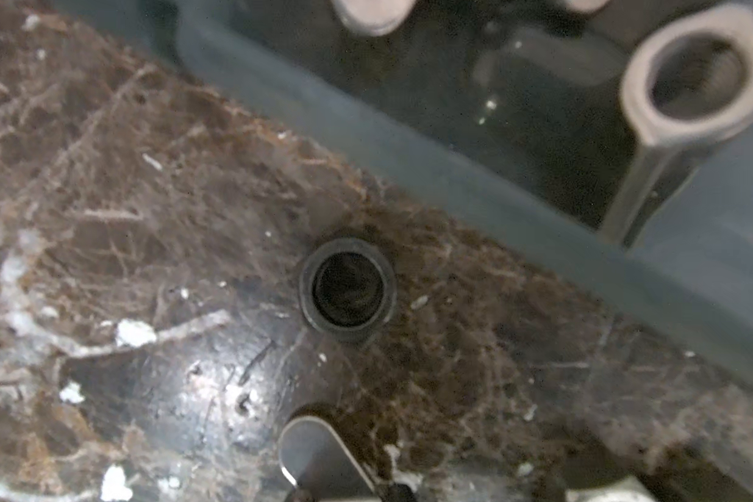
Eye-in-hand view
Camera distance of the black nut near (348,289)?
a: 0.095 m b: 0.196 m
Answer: a
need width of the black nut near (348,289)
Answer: 0.020 m
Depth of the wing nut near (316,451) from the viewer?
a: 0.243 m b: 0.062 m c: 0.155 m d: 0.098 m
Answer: d
